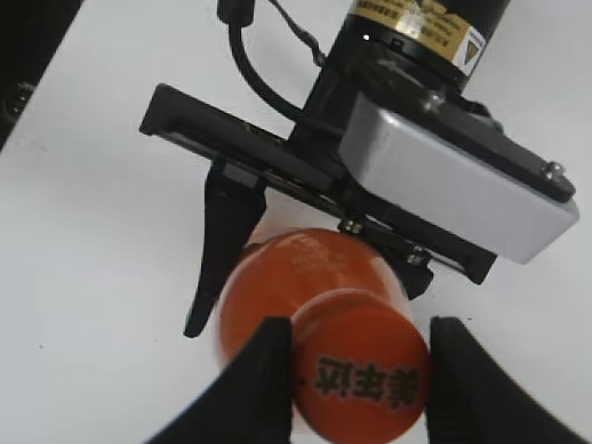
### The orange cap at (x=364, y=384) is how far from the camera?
109 mm

